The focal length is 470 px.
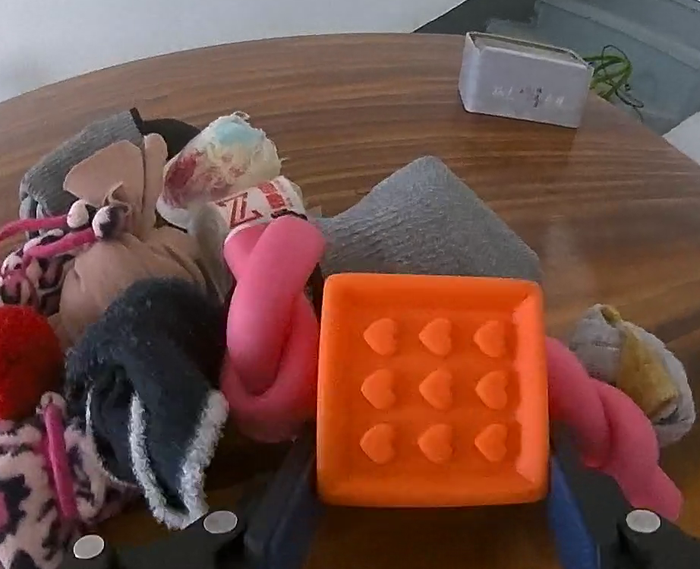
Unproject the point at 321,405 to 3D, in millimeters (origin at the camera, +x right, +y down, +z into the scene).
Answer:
(-7, 26, 99)

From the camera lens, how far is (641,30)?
1084 millimetres

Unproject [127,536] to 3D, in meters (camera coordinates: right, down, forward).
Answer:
(-0.076, 0.079, 0.124)

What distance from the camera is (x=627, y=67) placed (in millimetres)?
981

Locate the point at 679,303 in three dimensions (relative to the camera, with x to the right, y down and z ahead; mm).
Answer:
(171, 8, 201)

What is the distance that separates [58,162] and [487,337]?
9.32 inches

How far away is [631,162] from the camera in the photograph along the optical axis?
327 millimetres

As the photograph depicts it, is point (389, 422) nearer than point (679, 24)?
Yes

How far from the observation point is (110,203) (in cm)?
15.7

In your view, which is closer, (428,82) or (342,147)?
(342,147)

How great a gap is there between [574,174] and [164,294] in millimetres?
287

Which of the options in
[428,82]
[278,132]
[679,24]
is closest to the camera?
[278,132]

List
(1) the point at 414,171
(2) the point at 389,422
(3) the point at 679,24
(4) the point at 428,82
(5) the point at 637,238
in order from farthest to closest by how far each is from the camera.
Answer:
(3) the point at 679,24 → (4) the point at 428,82 → (5) the point at 637,238 → (1) the point at 414,171 → (2) the point at 389,422

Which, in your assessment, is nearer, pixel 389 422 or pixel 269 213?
pixel 389 422

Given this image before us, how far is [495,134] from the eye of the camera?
0.340m

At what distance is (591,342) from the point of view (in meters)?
0.139

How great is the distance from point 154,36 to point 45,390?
5.828 ft

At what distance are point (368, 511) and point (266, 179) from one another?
0.152 m

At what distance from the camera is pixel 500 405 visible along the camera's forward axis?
0.098 m

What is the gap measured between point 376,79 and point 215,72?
17.7cm

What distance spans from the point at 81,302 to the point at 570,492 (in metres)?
0.165

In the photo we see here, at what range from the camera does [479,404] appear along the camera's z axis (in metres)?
0.098

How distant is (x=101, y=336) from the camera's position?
0.112 metres
